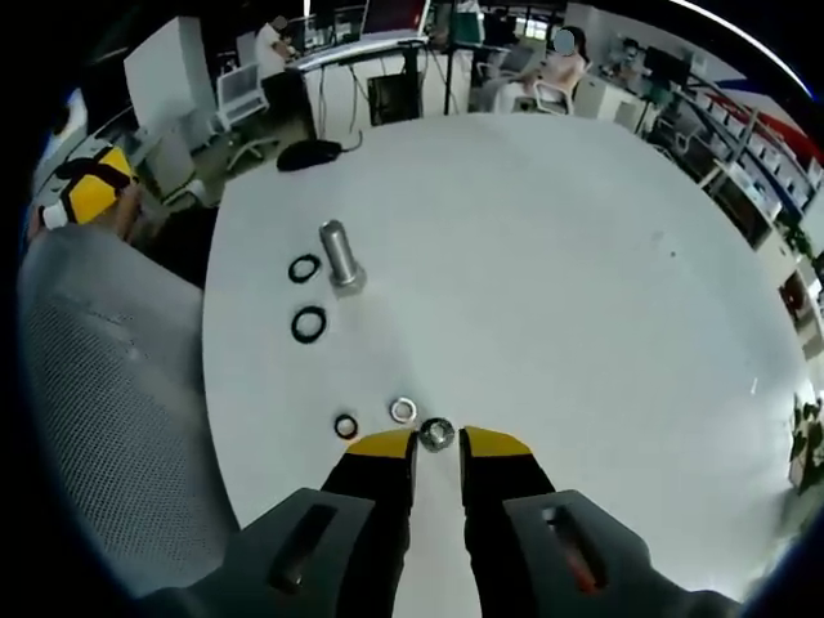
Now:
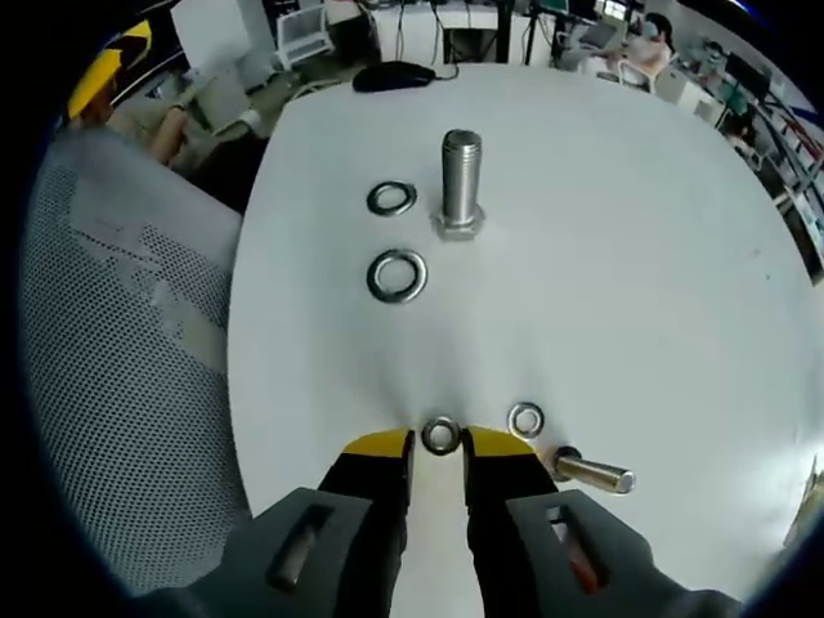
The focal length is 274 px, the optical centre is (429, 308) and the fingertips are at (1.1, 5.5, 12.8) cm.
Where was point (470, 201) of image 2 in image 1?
[350, 266]
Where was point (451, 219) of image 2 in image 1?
[340, 280]
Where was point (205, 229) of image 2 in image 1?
[172, 299]
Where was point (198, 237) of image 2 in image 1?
[167, 305]
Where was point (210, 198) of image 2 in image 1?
[176, 277]
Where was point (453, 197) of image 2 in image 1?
[338, 266]
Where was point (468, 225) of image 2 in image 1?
[352, 282]
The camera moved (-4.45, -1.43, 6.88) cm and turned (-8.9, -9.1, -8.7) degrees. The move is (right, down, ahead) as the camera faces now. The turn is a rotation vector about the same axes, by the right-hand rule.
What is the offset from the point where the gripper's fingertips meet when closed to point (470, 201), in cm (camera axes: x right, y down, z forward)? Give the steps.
In image 1: (350, 266)
Lens distortion: too large to triangulate
Depth ~ 14.2 cm
Right of the camera ~ 2.3 cm
Down from the camera ~ -5.9 cm
From the fingertips = (right, down, depth) - fingertips = (2.3, -5.9, 14.2) - (1.1, 5.5, 12.8) = (1.2, -11.4, 1.4) cm
Would closing now pinch that exact spot? no
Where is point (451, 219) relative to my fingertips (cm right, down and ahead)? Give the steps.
In image 1: (340, 280)
Lens distortion: too large to triangulate
Depth ~ 15.4 cm
Right of the camera ~ 1.3 cm
Down from the camera ~ -5.2 cm
From the fingertips = (right, down, depth) - fingertips = (1.3, -5.2, 15.4) - (1.1, 5.5, 12.8) = (0.2, -10.7, 2.6) cm
Would closing now pinch that exact spot? no
